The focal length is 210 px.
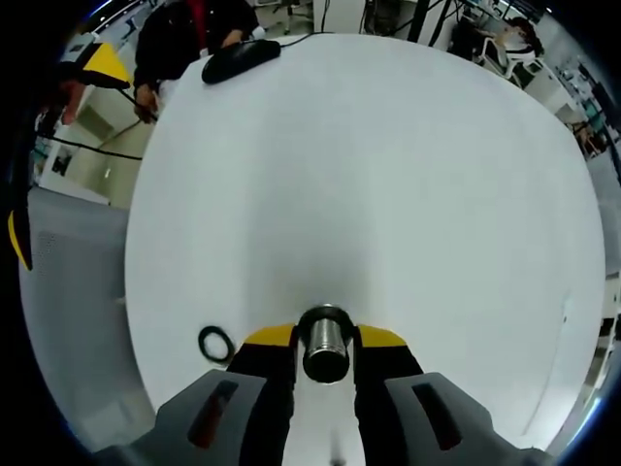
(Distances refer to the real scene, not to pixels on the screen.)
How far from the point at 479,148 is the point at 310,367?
248mm

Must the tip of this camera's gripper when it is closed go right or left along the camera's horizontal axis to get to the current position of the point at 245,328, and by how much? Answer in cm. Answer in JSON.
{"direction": "left", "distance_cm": 5.7}

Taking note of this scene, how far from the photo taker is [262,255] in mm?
144

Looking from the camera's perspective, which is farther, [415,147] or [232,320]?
[415,147]

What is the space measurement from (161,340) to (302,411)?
0.140 metres

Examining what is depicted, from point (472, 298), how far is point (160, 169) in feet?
1.059

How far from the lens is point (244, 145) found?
0.162m

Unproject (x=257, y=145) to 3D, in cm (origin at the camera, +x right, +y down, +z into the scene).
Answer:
(-5.2, -8.1, 16.2)

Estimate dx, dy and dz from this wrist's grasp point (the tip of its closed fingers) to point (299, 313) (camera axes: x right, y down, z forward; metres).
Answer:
(-0.017, -0.010, 0.011)

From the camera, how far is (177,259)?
14.6cm

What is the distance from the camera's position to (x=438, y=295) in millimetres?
134

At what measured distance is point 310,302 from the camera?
0.450ft

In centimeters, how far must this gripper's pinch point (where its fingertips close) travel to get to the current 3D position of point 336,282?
3.5

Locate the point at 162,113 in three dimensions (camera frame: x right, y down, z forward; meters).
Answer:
(-0.215, -0.172, 0.184)

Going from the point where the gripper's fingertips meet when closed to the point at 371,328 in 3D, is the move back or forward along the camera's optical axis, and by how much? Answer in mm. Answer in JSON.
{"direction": "back", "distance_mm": 27}

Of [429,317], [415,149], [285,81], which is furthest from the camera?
[285,81]

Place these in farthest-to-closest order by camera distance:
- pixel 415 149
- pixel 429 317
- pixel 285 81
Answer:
1. pixel 285 81
2. pixel 415 149
3. pixel 429 317

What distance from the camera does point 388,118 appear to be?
16.3cm

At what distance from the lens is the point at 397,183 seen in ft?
0.495

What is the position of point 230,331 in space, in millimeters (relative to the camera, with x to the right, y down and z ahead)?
(-66, 71, 135)

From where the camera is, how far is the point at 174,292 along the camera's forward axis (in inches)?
5.55

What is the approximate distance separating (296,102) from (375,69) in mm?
114

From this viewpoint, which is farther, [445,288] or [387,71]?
[387,71]

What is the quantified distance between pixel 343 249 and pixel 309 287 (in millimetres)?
36

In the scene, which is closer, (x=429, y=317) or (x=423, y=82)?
(x=429, y=317)

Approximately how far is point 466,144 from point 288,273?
214mm

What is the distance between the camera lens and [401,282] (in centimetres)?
13.7
